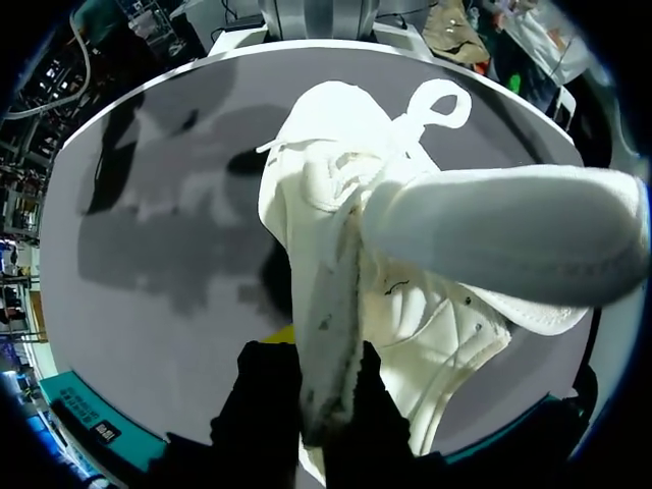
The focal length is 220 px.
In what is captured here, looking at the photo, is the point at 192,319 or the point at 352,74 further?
the point at 352,74

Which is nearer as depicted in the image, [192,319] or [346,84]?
[192,319]

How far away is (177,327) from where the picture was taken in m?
0.184

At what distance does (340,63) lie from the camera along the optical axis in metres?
0.214

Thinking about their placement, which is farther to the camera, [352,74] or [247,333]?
[352,74]

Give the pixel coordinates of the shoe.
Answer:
(336, 183)

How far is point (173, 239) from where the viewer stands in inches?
7.58

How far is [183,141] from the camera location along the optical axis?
204 millimetres

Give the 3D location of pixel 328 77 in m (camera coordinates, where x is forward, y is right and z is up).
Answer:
(0.211, 0.012, 0.206)

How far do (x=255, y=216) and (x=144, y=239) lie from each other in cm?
14.8

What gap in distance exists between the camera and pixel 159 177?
7.88 inches

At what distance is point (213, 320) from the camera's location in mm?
185

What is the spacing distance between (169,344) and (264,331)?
0.405ft

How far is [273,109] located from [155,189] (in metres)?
0.169

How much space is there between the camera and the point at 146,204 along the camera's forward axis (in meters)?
0.197

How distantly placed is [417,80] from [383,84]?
0.058 metres

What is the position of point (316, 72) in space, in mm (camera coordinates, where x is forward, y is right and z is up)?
(212, -3, 218)

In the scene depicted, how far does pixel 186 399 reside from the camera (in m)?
0.174
